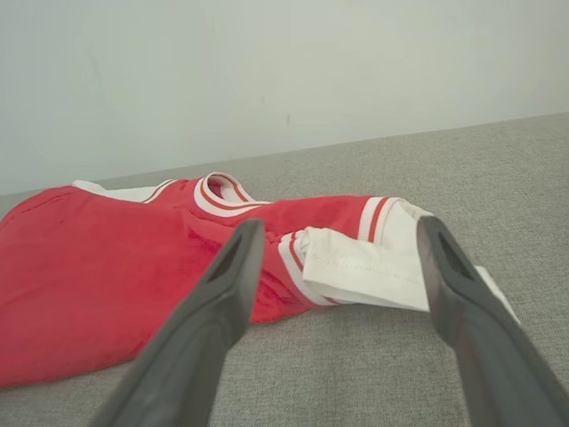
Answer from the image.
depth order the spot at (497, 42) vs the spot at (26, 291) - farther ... the spot at (497, 42)
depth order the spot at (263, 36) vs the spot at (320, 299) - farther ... the spot at (263, 36)
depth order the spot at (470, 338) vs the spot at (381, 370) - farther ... the spot at (381, 370)
